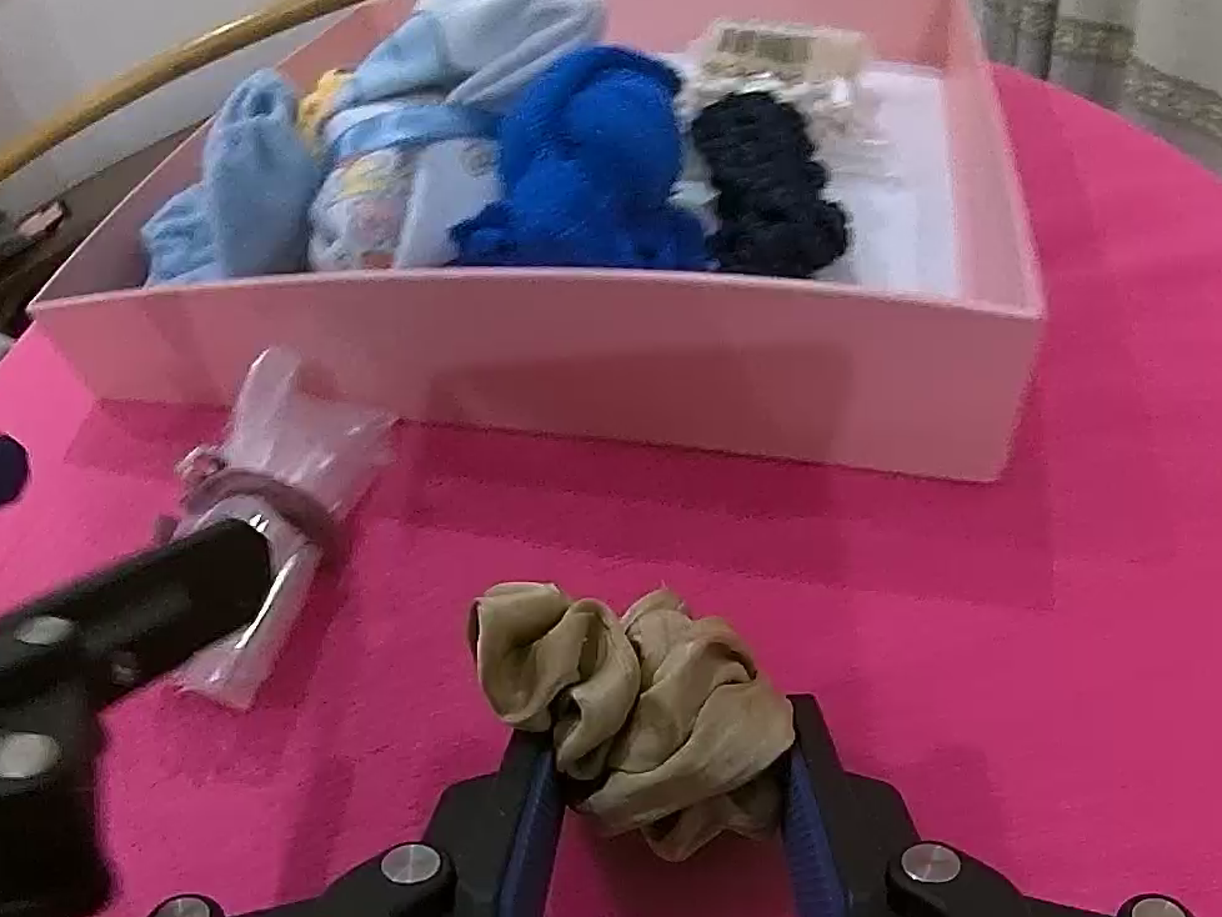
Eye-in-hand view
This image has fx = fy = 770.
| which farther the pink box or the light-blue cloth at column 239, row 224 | the light-blue cloth |
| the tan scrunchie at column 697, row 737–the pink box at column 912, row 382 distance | 8.0 centimetres |
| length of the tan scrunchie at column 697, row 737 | 4.8 centimetres |
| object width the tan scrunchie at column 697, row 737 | 3.0 centimetres |
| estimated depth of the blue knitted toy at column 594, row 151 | 17.2 centimetres |
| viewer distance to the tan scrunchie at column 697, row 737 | 10.0 centimetres |
